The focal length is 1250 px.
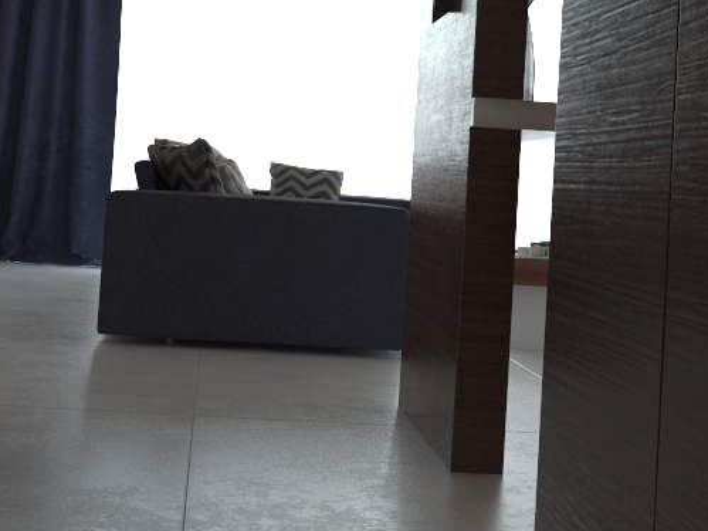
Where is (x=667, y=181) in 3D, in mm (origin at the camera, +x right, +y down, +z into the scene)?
(357, -97, 1441)

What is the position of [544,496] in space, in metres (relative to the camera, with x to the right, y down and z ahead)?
(0.28, 0.33, 1.91)

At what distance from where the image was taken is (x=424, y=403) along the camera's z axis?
9.65 feet

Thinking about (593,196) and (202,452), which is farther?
(202,452)

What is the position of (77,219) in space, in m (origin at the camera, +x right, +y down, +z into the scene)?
(-1.61, -0.27, 7.27)

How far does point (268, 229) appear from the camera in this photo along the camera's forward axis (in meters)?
4.13

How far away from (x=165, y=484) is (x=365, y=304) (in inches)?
75.1

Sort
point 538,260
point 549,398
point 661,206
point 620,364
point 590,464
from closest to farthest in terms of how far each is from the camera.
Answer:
point 661,206 → point 620,364 → point 590,464 → point 549,398 → point 538,260

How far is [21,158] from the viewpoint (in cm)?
717

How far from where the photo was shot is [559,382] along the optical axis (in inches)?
72.8

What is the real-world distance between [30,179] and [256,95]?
4.64ft

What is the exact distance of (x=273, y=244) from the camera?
4139 mm

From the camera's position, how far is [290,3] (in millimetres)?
7377

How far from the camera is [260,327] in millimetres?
4152

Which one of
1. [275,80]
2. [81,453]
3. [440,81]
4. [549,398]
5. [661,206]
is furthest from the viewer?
[275,80]

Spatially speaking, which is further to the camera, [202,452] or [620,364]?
[202,452]

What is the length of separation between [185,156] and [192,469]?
1.97 m

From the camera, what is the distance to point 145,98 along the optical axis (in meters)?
7.31

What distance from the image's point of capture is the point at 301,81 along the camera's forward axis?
24.4ft

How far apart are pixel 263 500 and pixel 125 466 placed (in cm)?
33

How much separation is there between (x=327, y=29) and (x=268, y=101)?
560mm

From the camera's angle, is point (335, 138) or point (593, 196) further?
point (335, 138)

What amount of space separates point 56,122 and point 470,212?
5094mm
